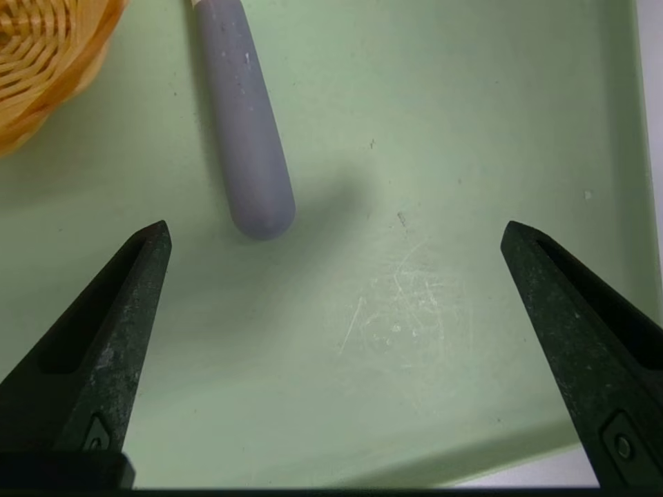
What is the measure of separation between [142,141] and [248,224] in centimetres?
5.1

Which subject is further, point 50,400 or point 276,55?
point 276,55

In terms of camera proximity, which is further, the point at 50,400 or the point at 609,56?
the point at 609,56

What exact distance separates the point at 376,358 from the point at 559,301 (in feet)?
0.337

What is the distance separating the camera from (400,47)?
0.180 metres

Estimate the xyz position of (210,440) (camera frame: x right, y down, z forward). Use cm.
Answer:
(-4.9, 7.7, 17.6)

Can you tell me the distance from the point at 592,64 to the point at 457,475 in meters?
0.188

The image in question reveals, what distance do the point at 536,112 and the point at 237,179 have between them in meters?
0.132

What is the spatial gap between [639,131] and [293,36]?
0.506ft

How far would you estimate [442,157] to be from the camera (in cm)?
18.9

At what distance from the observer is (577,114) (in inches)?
7.90

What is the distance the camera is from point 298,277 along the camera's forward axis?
0.586 ft

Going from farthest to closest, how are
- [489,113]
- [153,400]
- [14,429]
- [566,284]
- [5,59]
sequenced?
[489,113] → [153,400] → [5,59] → [566,284] → [14,429]

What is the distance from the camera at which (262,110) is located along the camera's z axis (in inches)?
6.09

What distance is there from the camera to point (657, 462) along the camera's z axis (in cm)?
7.2

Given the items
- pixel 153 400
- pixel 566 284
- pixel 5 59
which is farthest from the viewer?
pixel 153 400

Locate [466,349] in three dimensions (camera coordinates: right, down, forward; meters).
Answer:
(0.058, 0.044, 0.198)

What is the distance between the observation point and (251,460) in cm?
18.1

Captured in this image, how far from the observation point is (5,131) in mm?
106

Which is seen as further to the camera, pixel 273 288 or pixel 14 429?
pixel 273 288

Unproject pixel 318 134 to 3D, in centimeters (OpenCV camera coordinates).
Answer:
(-0.6, -4.5, 17.6)

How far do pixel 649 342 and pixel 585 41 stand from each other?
0.537ft

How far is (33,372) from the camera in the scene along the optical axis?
0.226 ft
